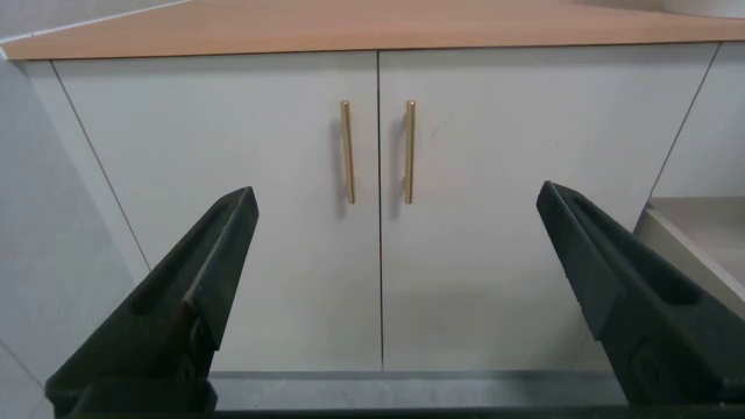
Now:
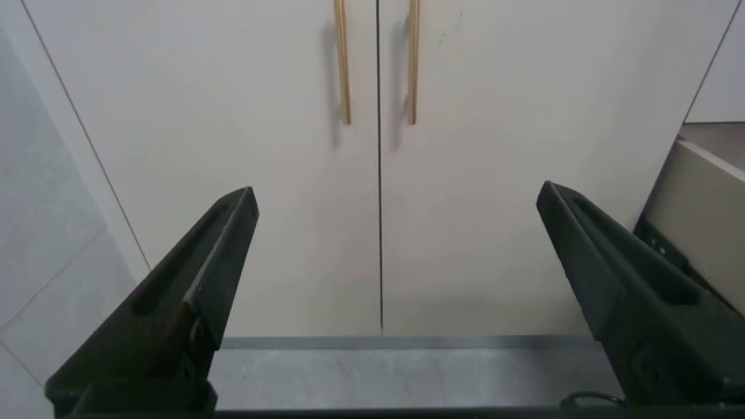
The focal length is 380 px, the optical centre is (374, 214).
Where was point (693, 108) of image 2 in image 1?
[659, 186]
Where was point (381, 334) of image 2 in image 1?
[381, 368]
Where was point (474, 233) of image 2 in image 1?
[465, 285]
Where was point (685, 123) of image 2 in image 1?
[652, 195]
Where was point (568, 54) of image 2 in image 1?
[547, 143]
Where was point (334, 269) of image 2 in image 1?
[339, 314]
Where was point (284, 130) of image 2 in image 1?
[295, 203]
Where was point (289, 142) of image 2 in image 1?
[299, 212]
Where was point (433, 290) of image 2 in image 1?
[429, 331]
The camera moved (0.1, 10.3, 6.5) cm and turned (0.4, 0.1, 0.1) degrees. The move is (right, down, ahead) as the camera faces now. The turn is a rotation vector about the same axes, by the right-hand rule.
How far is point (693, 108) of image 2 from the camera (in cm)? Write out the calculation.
Match in image 1: (659, 186)
Lens distortion: small
Corrected for the turn = (659, 186) rotated by (-0.4, -0.1, -0.1) degrees = (658, 188)
Parallax in y = 188 - 108 = 80 px
Pixels from centre = 188 - 214 = -26 px
Depth = (focal length * move down - pixels from centre * move ahead) / parallax = (380 * 10.3 - (-26) * 6.5) / 80 = (3914 - (-169)) / 80 = 4083 / 80 = 51.0 cm
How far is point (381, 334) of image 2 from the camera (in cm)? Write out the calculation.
Match in image 1: (381, 368)
Lens distortion: small
Corrected for the turn = (381, 368) rotated by (-0.4, -0.1, -0.1) degrees = (381, 371)
Parallax in y = 371 - 334 = 37 px
Pixels from centre = 371 - 214 = 157 px
Depth = (focal length * move down - pixels from centre * move ahead) / parallax = (380 * 10.3 - 157 * 6.5) / 37 = (3914 - 1020.5) / 37 = 2893.5 / 37 = 78.2 cm
